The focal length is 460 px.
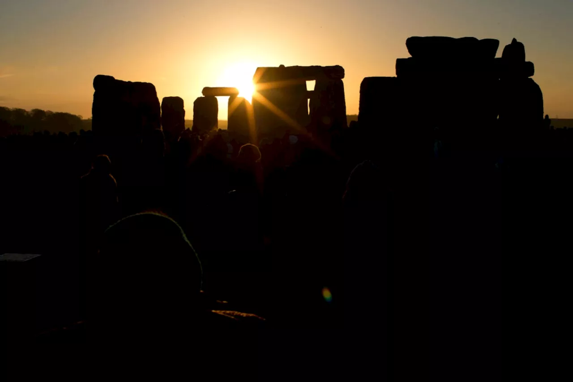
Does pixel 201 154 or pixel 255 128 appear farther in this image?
pixel 255 128

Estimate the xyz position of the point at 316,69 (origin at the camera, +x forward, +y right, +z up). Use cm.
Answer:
(1836, 118, 483)

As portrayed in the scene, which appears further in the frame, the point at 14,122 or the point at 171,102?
the point at 14,122

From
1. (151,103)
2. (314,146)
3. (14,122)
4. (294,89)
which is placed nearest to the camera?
(314,146)

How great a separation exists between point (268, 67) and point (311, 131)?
6.20m

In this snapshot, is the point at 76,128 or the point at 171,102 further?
the point at 76,128

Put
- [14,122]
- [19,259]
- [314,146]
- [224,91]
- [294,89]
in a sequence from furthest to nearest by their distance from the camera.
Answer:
[14,122]
[224,91]
[294,89]
[314,146]
[19,259]

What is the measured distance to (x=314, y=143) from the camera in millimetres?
9430

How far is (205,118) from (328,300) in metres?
21.7

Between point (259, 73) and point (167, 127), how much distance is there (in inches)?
372

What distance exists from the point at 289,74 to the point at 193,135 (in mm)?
5934

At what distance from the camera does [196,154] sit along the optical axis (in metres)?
9.94

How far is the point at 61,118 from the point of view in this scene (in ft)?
219

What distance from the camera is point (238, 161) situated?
566 centimetres

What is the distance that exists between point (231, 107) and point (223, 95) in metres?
1.28

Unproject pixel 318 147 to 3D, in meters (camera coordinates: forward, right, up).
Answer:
(7.93, 0.56, 0.74)

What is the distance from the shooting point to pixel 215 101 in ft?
83.4

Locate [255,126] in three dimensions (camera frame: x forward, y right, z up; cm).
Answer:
(1961, -130, 275)

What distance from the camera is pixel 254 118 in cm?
2030

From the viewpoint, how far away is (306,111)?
19.3 metres

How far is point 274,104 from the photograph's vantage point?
1903cm

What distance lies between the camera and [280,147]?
9.71 m

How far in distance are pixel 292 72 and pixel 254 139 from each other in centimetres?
315
